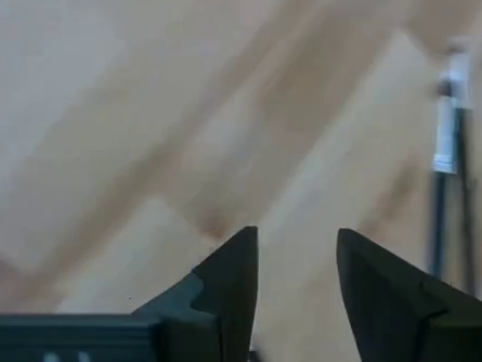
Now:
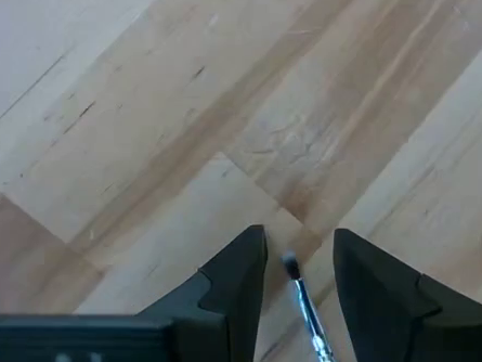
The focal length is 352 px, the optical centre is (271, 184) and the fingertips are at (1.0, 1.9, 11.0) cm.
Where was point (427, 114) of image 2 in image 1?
[314, 143]
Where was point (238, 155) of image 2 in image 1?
[167, 197]
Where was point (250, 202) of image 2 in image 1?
[178, 229]
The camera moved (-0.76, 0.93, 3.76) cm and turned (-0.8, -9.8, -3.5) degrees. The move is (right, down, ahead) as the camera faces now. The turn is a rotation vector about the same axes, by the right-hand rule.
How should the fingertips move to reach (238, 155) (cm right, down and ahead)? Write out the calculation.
Same point in image 1: (167, 197)
Lens distortion: small
Corrected for the turn = (167, 197) rotated by (0.8, 9.8, 3.5) degrees = (229, 187)
Shift in y = 187 − 155 = 32 px
Pixels from centre = 187 − 184 = 3 px
Depth = (focal length × move down − pixels from centre × move ahead) / shift = (352 × 0.93 − 3 × 3.76) / 32 = (327.36 − 11.28) / 32 = 316.08 / 32 = 9.9 cm
Right of the camera = (x − centre x) × depth / focal length = (238 − 271) × 9.9 / 352 = -0.9 cm
Down from the camera = (y − centre y) × depth / focal length = (155 − 184) × 9.9 / 352 = -0.8 cm
Offset = (right, down, depth) − fingertips = (-0.9, -0.8, 9.9) − (1.0, 1.9, 11.0) = (-1.9, -2.7, -1.1) cm
Between the fingers? no
